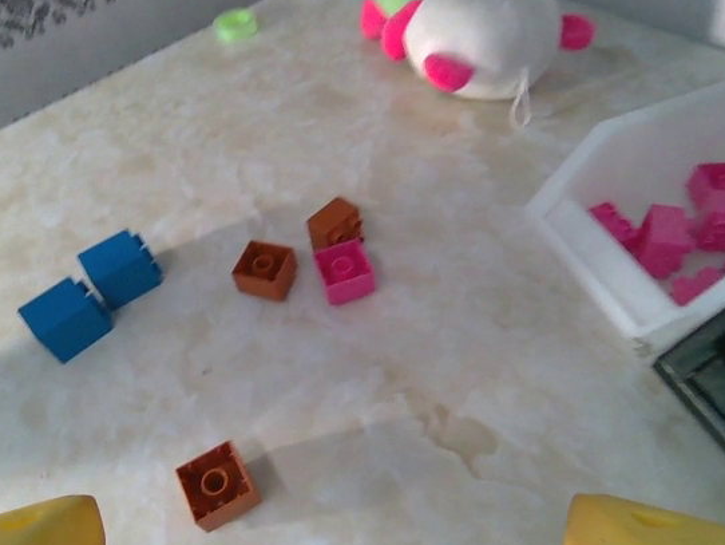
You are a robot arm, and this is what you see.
What's the approach distance from the fingertips to the magenta brick @ 345,273? In mm, please. A rough figure will do. Leave out the unit.
242

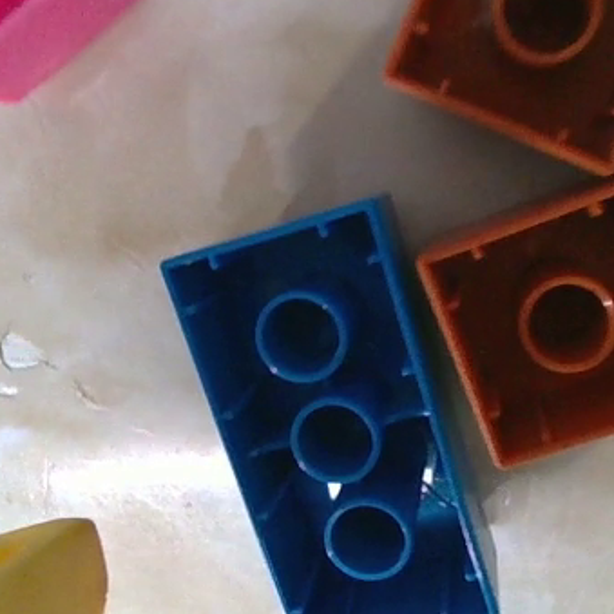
What's the approach distance from the fingertips to the long blue lego @ 332,424? In mm, please. A rough figure will do. Leave out the unit.
21

